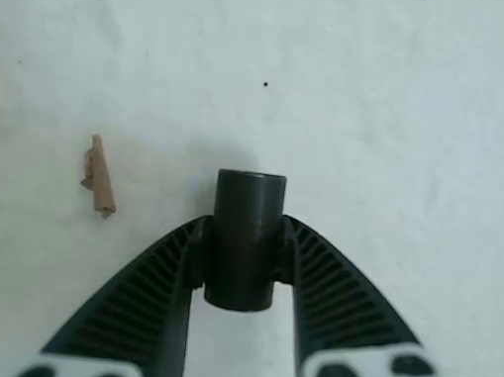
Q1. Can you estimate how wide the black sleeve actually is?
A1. 0.7 inches.

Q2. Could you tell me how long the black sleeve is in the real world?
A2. 1.4 inches.

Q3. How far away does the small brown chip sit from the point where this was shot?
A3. 4.8 inches.

